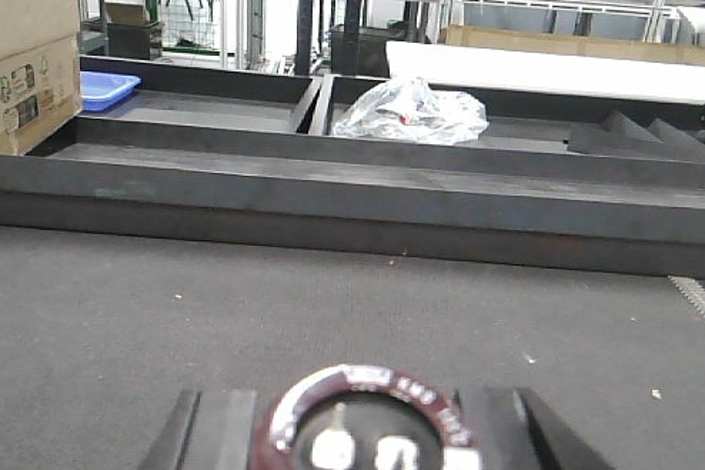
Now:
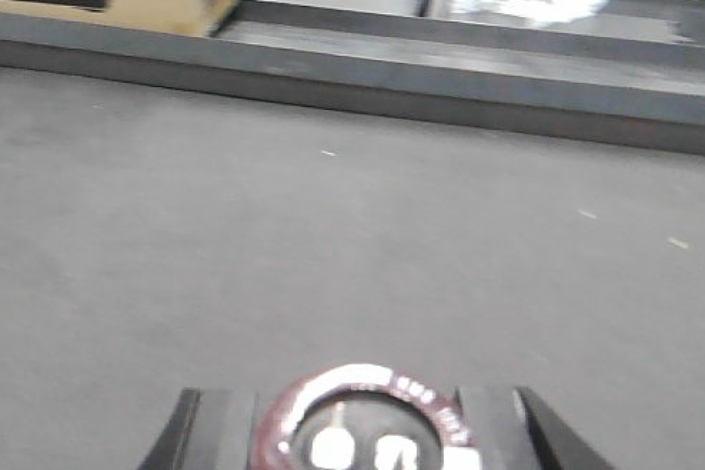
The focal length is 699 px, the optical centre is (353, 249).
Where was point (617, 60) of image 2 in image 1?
[520, 175]
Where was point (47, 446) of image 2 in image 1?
out of view
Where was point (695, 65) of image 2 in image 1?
[604, 176]
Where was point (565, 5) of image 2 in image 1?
[450, 128]
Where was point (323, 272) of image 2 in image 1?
out of view
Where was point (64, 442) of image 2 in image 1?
out of view
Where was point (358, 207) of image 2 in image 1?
[217, 371]
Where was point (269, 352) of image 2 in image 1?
out of view
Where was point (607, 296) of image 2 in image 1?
out of view
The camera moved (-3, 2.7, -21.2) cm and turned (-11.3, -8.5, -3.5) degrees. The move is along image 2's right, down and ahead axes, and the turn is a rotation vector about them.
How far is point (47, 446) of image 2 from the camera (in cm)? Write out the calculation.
Same point in image 1: out of view, so can't triangulate
Depth by eye ≈ 49.1 cm
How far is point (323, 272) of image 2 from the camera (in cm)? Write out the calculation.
Same point in image 1: out of view, so can't triangulate
Depth by eye ≈ 66.0 cm
